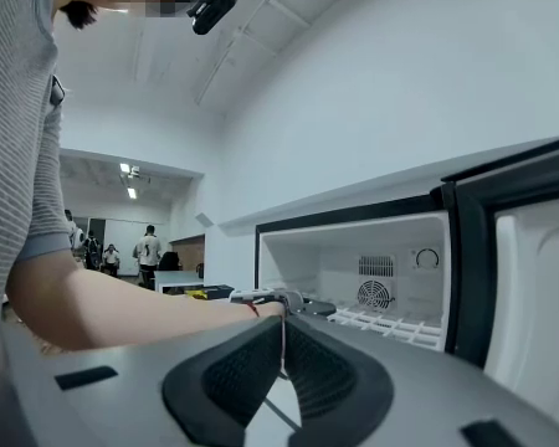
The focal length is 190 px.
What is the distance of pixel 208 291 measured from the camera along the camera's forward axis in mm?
1523

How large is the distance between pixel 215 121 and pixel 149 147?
3.280 feet

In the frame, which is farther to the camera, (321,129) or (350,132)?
(321,129)

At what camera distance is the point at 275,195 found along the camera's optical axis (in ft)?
4.571

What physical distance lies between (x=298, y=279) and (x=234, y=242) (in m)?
1.523

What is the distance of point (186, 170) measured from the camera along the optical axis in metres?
2.142

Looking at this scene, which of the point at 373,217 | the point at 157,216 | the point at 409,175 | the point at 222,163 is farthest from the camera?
the point at 157,216

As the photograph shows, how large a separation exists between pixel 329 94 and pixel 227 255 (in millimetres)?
1744

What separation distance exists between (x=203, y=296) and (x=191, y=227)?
192.9 centimetres

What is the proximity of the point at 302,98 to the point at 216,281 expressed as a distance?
6.677ft

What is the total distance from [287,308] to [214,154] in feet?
8.307

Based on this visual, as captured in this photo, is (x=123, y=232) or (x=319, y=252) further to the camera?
(x=123, y=232)

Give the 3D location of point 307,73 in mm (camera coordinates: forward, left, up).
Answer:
(1297, -223, 1218)

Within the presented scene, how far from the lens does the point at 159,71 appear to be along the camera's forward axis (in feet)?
5.726

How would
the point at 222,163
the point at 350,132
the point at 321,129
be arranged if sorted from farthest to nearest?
the point at 222,163 → the point at 321,129 → the point at 350,132

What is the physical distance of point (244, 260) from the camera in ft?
5.692

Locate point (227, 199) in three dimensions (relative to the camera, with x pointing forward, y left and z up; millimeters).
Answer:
(2033, 568, 268)

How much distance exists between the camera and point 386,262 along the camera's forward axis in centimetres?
38.8

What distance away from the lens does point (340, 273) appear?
0.481 metres

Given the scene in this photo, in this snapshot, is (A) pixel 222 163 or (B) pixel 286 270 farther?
(A) pixel 222 163

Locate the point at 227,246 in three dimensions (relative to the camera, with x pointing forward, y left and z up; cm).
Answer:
(202.5, 56.7, -25.2)

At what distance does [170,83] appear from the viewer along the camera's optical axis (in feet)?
6.472

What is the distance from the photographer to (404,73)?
2.293ft
